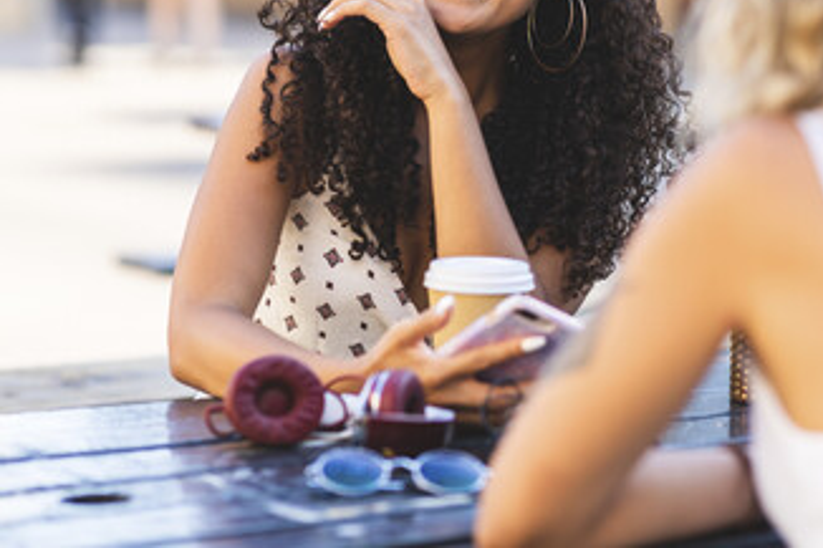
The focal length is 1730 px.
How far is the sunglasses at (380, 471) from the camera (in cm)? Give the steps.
Opposite edges: (304, 471), (488, 471)
Real size parallel to the image plane ≈ 20.1 cm
Size in pixels = 488 − 304 = 184 px
Depth = focal length × real size / size in pixels = 1730 × 20.1 / 184 = 189.0 cm
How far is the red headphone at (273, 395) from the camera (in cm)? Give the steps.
Opposite edges: (221, 400), (327, 400)
Real size parallel to the image plane ≈ 12.6 cm
Size in pixels = 327 − 221 = 106 px
Depth = focal length × real size / size in pixels = 1730 × 12.6 / 106 = 205.6 cm
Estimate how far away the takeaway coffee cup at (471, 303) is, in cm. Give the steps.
Opposite edges: (430, 341), (534, 280)
Real size parallel to the image plane ≈ 15.1 cm
Size in pixels = √((534 − 430)² + (341 − 280)²) = 121 px
Depth = focal length × real size / size in pixels = 1730 × 15.1 / 121 = 215.9 cm
